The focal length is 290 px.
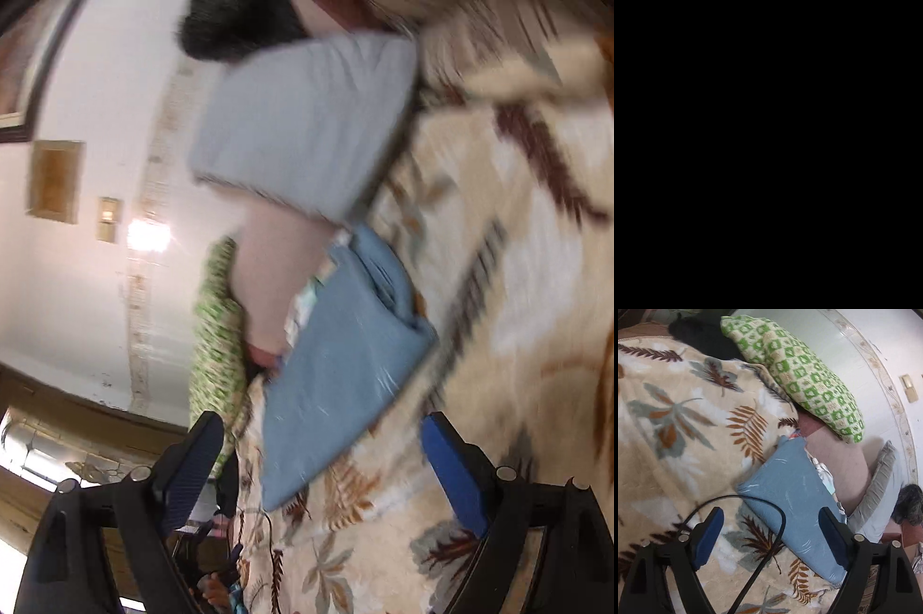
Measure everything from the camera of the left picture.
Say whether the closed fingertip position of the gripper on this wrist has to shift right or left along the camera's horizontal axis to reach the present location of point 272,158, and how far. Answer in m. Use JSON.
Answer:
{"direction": "left", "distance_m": 0.070}

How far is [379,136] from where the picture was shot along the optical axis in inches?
14.41

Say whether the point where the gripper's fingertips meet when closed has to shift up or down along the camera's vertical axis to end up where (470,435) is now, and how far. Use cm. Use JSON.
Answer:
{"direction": "down", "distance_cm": 5.7}

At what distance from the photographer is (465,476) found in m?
0.067

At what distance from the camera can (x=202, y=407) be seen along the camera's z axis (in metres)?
0.828

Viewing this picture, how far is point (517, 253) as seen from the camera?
0.201 metres

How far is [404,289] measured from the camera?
33.2cm

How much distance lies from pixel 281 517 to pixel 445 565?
412 mm

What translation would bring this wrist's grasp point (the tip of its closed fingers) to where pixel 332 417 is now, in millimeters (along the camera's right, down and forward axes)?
(32, 120, 291)

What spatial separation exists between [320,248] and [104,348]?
1.212 meters

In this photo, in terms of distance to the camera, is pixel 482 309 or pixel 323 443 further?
pixel 323 443

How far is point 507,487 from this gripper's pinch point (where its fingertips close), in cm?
8.7

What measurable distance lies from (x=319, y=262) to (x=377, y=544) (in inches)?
21.29

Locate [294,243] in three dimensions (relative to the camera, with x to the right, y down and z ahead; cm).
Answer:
(-2.8, -14.0, 63.0)

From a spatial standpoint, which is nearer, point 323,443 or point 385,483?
point 385,483

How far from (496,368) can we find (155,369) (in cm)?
144.7

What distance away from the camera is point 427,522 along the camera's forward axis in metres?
0.189

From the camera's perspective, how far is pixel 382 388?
33.0 cm

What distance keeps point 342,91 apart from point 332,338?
0.422 m

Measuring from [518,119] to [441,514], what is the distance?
40.3cm

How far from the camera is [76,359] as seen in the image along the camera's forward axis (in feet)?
3.882

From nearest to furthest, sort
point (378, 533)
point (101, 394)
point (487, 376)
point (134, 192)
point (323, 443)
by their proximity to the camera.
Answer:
1. point (487, 376)
2. point (378, 533)
3. point (323, 443)
4. point (134, 192)
5. point (101, 394)

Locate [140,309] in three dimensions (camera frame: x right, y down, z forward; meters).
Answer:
(-0.702, -0.001, 1.082)

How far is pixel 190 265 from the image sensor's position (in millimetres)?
1000

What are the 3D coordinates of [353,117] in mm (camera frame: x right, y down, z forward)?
(68, -292, 372)

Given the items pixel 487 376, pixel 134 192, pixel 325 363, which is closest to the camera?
pixel 487 376

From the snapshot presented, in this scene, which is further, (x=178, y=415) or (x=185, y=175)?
(x=178, y=415)
